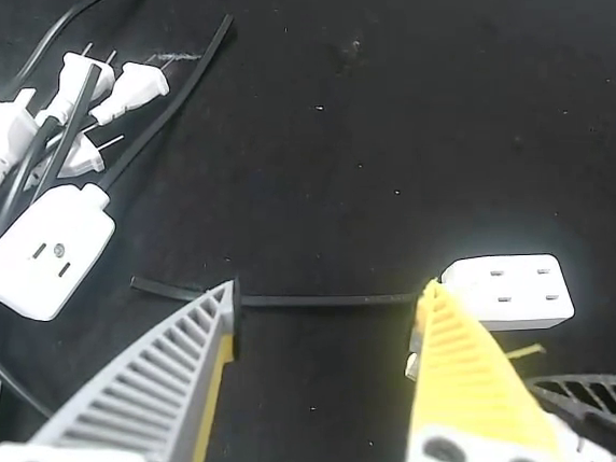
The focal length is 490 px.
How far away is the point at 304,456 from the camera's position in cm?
18.9

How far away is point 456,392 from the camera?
8.7cm

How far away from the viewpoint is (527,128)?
11.14 inches

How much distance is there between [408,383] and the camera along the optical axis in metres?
0.208

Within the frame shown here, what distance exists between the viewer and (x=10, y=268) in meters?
0.175

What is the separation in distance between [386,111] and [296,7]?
0.092 m

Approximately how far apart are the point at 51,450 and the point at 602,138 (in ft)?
1.023

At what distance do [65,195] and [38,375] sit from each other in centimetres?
7.0

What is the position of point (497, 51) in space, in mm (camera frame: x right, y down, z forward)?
(117, -112, 309)

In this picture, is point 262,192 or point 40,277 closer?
point 40,277

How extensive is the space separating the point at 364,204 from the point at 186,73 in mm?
121

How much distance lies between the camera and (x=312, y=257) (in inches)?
8.92

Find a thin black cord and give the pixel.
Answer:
(172,290)

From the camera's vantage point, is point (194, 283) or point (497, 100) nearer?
point (194, 283)

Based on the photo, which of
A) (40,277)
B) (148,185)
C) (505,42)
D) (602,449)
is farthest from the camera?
(505,42)

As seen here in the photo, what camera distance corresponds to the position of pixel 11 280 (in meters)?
0.175

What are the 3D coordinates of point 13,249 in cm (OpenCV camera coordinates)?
(-10.9, 0.7, 17.7)

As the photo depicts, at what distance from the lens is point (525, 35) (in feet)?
1.049
